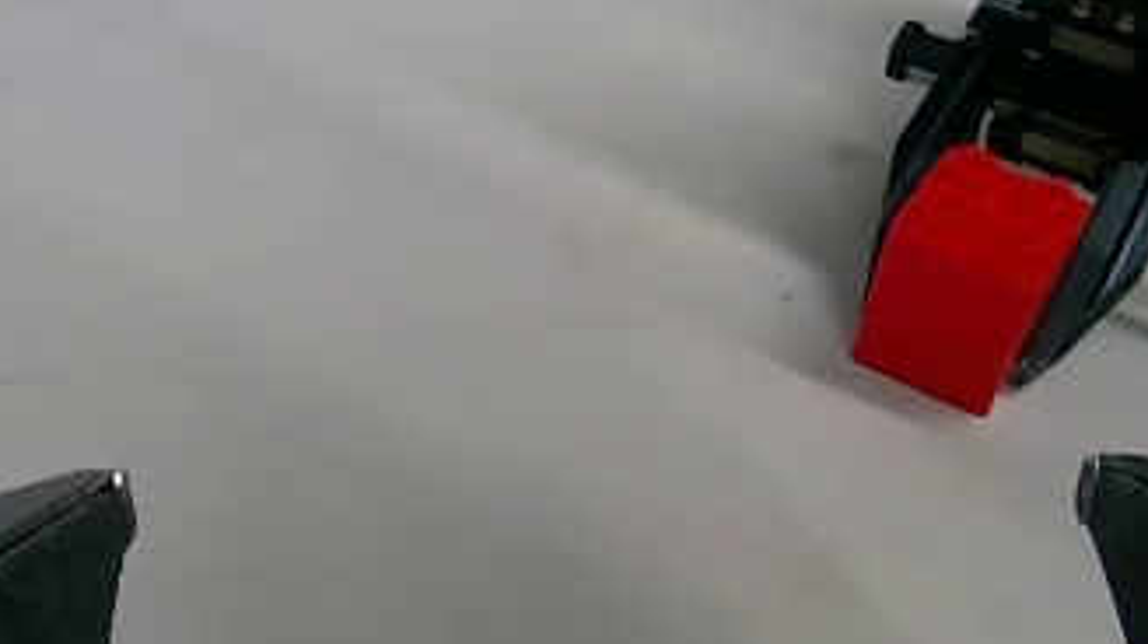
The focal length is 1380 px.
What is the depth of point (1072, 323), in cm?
27.8
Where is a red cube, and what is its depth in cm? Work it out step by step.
Position in the image: (978, 274)
Edge pixels: (914, 386), (1015, 167)
Span in pixels = √((1015 − 914)² + (386 − 167)²) = 241 px
Physical span ≈ 4.7 cm
Depth = focal length × physical span ÷ span in pixels = 1380 × 4.7 ÷ 241 = 26.9 cm
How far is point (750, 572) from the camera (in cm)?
23.9
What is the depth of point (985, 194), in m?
0.265
